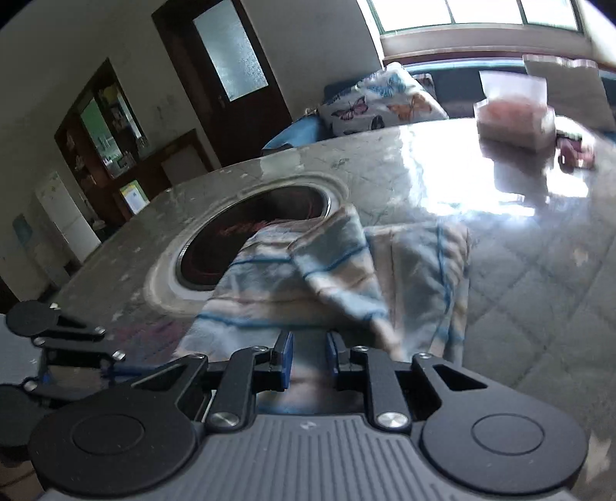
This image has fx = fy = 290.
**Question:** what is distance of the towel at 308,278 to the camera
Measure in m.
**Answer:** Approx. 0.20 m

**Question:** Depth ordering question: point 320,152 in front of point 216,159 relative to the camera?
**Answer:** Yes

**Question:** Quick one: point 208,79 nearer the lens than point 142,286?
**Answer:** No

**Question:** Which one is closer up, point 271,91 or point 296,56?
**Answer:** Point 296,56

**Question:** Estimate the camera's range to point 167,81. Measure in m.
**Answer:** Approx. 2.01 m

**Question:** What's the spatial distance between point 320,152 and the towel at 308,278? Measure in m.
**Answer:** Approx. 0.42 m

